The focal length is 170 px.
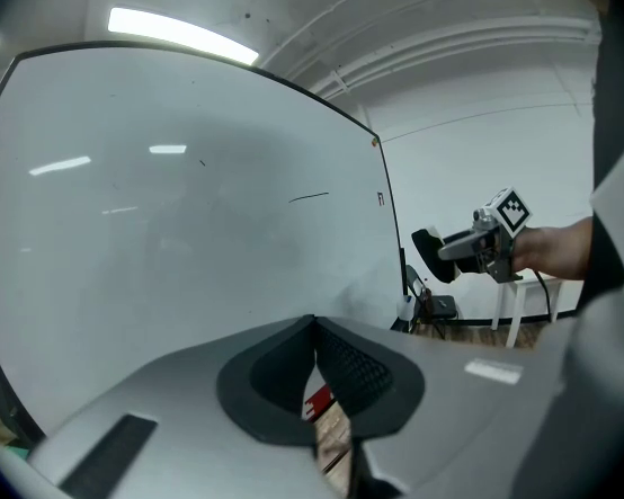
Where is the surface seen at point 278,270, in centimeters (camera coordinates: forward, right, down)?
(31.8, -6.2, 4.1)

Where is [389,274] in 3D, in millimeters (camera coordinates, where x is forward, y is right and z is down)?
(696, 330, 110)

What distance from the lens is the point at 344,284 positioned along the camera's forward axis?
1.515 ft

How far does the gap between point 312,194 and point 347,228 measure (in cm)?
15.6

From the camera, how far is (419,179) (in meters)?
1.54

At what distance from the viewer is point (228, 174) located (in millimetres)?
250

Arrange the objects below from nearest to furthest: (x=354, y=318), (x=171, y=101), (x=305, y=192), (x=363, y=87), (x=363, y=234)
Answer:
(x=171, y=101), (x=305, y=192), (x=354, y=318), (x=363, y=234), (x=363, y=87)

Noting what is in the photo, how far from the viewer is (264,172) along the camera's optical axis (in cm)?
29.8

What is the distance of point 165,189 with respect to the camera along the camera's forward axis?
0.604 feet

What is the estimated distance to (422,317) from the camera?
138.5 centimetres

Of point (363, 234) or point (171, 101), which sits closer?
point (171, 101)

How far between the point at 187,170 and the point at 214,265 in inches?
5.92

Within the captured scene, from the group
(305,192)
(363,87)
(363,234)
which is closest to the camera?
(305,192)

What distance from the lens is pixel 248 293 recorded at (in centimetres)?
27.4

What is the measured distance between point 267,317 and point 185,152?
1.011 ft

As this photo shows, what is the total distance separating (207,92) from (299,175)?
0.830 feet

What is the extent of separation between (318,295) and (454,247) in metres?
0.29

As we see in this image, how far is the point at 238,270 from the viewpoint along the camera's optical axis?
26.3 centimetres

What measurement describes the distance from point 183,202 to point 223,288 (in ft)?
0.47

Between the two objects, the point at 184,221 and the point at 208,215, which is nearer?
the point at 184,221

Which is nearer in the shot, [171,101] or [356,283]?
[171,101]

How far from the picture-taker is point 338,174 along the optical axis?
46.8cm

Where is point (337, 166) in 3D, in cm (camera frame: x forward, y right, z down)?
(46.7, 7.7, -24.8)
